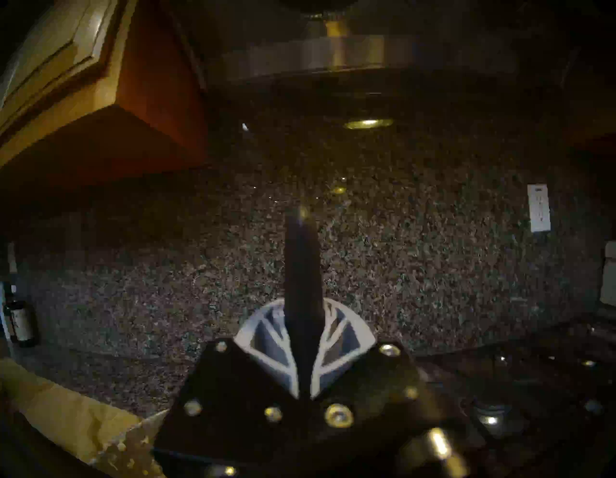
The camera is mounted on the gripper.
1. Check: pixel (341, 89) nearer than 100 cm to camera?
yes
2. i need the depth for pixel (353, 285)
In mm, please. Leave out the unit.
492
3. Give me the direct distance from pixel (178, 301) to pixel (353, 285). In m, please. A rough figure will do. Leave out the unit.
0.40
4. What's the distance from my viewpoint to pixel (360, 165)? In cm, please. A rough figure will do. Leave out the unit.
48
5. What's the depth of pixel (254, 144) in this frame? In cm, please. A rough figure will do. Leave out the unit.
50
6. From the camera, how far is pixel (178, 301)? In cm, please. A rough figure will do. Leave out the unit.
52
